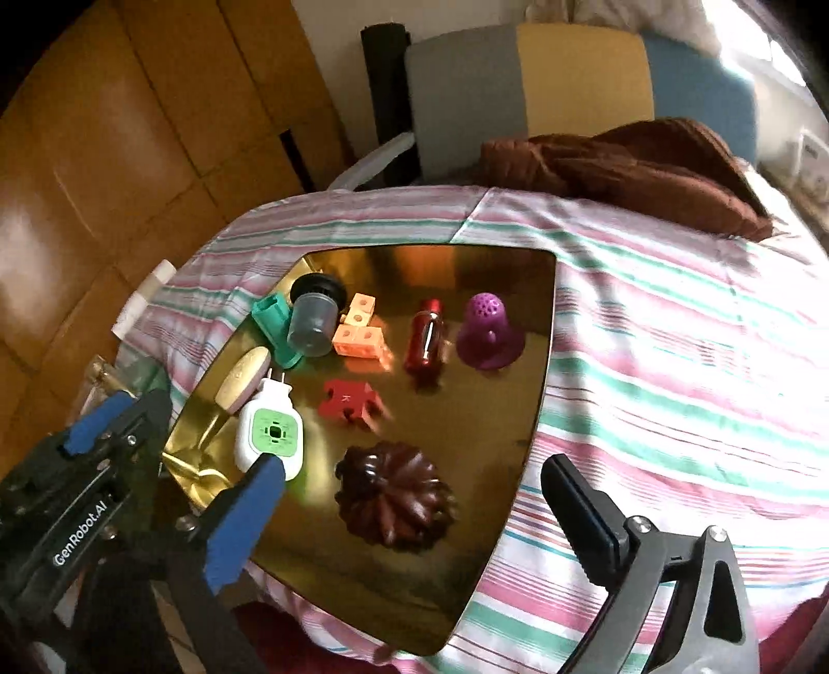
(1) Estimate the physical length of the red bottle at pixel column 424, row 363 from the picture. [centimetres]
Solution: I make the red bottle at pixel column 424, row 363 about 7.3 centimetres.
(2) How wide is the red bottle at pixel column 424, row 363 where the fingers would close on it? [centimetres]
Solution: 2.6 centimetres or so.
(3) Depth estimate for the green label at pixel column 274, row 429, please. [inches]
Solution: Looks like 8.3 inches.
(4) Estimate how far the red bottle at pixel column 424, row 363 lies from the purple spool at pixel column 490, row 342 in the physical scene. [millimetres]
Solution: Roughly 51 millimetres in a straight line.
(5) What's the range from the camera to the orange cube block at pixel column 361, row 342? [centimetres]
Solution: Approximately 26.0 centimetres.
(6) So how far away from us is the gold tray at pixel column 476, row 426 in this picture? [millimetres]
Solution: Estimated at 216 millimetres.
